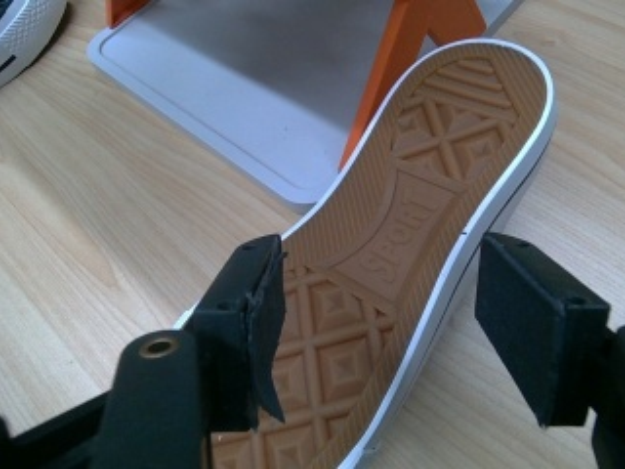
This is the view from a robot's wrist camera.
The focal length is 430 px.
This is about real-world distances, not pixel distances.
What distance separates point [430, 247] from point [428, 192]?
0.9 in

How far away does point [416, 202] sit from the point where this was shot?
6.4 in

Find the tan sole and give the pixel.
[413, 196]

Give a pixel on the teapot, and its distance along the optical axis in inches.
I can't tell, because I don't see any teapot.

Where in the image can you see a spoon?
I don't see any spoon in this image.

